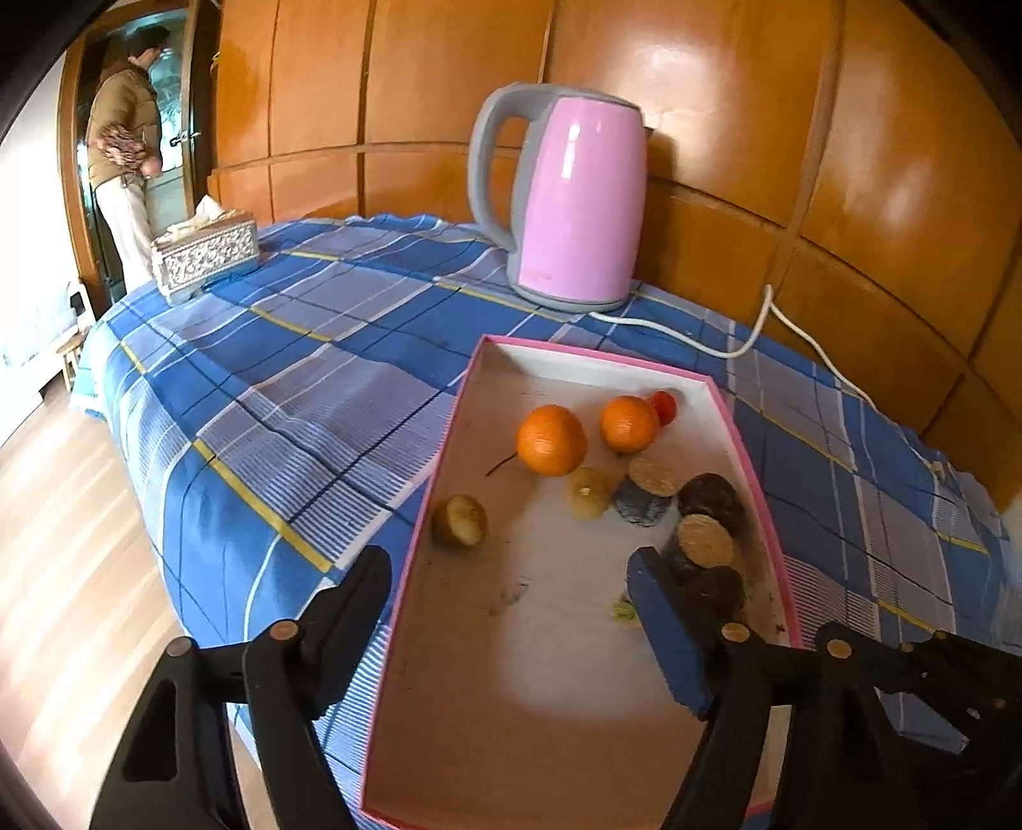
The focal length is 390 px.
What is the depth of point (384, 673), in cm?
12.0
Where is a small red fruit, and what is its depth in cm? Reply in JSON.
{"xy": [665, 405], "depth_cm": 26.6}
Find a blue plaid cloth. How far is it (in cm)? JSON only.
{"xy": [274, 413], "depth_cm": 25.0}
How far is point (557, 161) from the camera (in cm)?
30.0
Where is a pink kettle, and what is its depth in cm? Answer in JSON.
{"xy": [569, 243], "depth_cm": 35.1}
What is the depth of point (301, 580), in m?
0.17
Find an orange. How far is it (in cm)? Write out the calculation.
Location: (551, 445)
Opposite edges: (526, 417), (576, 466)
Size in pixels = sqrt((576 - 526)^2 + (466 - 417)^2) = 70 px
Real size ≈ 3.9 cm
Distance from the camera = focal length * real size / size in pixels = 390 * 3.9 / 70 = 21.7 cm
